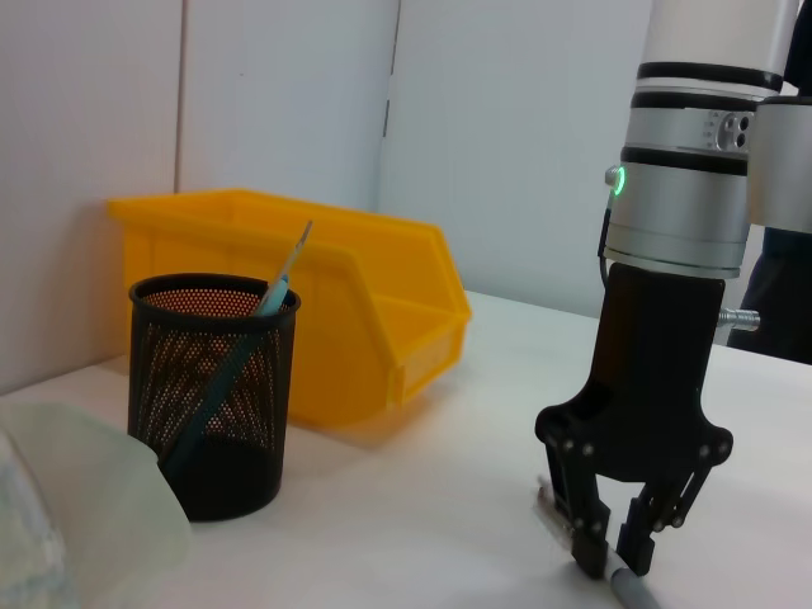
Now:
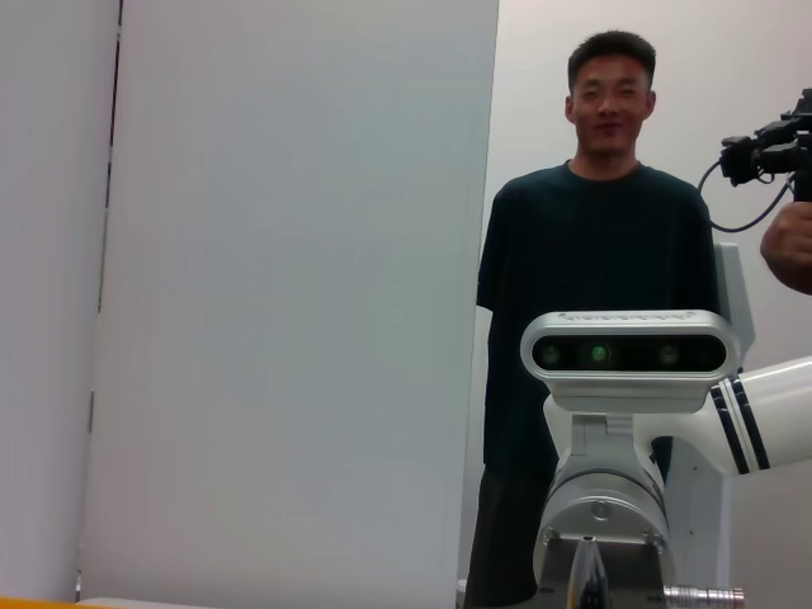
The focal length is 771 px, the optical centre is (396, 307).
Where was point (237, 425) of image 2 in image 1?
[511, 137]
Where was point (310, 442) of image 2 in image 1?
[576, 157]
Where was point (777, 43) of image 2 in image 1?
out of view
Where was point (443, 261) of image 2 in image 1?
out of view
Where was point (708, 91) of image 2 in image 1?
out of view
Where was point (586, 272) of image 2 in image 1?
out of view
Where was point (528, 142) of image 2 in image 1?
out of view
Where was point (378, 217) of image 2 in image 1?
out of view
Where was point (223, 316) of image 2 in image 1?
[507, 29]
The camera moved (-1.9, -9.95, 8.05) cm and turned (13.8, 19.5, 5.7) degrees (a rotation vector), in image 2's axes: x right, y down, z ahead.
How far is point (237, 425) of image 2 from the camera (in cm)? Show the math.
Match in image 1: (511, 137)
Lens distortion: small
Without the rotation = (511, 137) rotated by (-13.8, -19.5, -5.7) degrees = (237, 329)
Disparity in y = 329 − 425 = -96 px
Pixels from centre = 329 − 307 = 22 px
Depth = (focal length × move down − pixels from centre × move ahead) / disparity = (771 × (-9.95) − 22 × 8.05) / (-96) = (-7671.45 − 177.1) / (-96) = -7848.55 / (-96) = 81.8 cm
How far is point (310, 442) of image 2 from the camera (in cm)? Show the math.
Match in image 1: (576, 157)
Lens distortion: small
Without the rotation = (576, 157) rotated by (-13.8, -19.5, -5.7) degrees = (302, 344)
Disparity in y = 344 − 442 = -98 px
Pixels from centre = 344 − 307 = 37 px
Depth = (focal length × move down − pixels from centre × move ahead) / disparity = (771 × (-9.95) − 37 × 8.05) / (-98) = (-7671.45 − 297.85) / (-98) = -7969.3 / (-98) = 81.3 cm
